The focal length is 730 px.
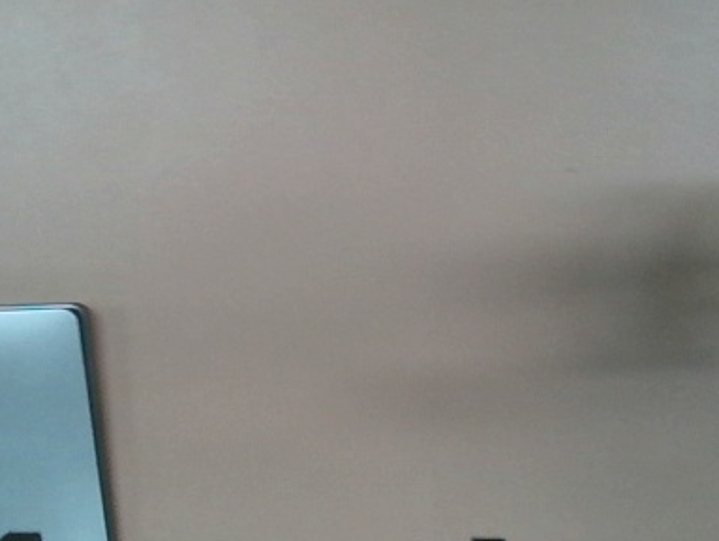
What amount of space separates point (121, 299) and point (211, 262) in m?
0.068

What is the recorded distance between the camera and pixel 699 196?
0.485 meters

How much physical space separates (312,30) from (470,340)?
0.748 ft

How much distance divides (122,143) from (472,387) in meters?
0.287

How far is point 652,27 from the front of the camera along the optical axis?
46.6 centimetres

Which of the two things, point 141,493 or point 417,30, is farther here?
point 141,493

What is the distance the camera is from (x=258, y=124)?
18.52 inches

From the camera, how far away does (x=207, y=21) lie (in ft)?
1.505

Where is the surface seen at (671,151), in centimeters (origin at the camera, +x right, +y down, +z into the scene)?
(19.9, -7.6, 47.9)

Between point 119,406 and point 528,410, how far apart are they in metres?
0.286

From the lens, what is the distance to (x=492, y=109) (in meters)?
0.472

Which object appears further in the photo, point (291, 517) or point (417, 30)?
point (291, 517)

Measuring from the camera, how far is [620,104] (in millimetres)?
473

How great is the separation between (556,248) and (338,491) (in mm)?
226

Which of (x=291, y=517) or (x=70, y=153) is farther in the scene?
(x=291, y=517)

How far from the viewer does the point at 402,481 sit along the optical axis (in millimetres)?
516

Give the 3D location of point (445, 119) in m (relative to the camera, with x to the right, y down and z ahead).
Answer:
(0.054, -0.097, 0.472)

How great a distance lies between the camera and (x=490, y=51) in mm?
466

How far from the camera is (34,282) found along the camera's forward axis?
48.4cm

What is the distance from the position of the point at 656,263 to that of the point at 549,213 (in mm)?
79

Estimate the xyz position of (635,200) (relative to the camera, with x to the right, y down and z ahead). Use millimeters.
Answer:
(178, -45, 484)
